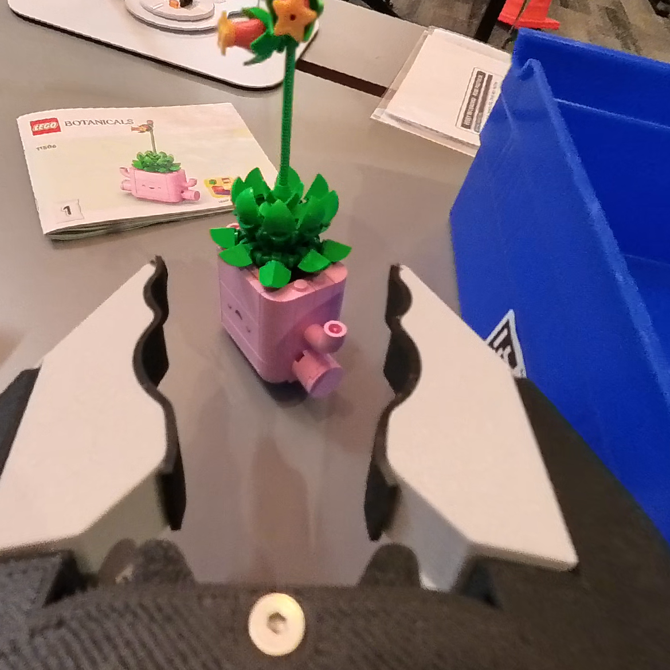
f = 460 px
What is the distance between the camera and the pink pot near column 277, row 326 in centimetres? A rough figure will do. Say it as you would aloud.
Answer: sixteen centimetres
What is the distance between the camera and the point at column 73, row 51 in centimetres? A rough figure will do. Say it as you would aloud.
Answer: thirty centimetres
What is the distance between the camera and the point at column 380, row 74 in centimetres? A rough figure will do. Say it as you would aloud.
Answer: thirty-nine centimetres
